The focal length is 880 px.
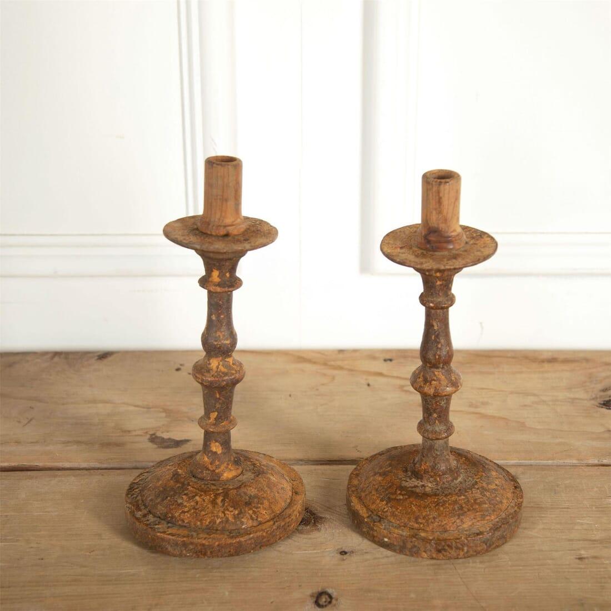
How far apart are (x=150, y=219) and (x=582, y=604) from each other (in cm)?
73

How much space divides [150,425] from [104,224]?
319mm

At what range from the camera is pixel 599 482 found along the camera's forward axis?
0.88 m

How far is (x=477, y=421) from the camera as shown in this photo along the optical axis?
40.1 inches

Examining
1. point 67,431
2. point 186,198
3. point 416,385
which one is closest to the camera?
point 416,385

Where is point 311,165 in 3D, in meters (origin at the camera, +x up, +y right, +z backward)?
(0.18, 0.01, -1.16)

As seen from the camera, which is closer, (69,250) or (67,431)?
(67,431)

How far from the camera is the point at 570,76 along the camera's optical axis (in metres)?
1.13

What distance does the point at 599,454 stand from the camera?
3.09ft

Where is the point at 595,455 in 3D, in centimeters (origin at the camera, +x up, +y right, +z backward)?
(-16, 31, -94)

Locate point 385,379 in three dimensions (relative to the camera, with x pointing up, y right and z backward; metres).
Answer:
(-0.10, 0.10, -1.13)

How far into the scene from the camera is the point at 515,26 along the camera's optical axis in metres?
1.11

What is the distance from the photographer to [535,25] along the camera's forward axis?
1.11m

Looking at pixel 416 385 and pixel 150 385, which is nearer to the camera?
pixel 416 385

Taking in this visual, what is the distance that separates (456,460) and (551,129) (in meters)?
0.53

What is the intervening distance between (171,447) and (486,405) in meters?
0.38

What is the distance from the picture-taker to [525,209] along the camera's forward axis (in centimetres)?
119

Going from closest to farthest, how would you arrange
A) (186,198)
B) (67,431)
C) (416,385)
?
(416,385) < (67,431) < (186,198)

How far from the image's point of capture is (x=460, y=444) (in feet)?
3.15

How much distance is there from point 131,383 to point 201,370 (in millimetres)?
358

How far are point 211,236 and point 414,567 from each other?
33 cm

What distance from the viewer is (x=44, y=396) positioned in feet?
3.54

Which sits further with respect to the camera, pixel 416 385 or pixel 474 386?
pixel 474 386
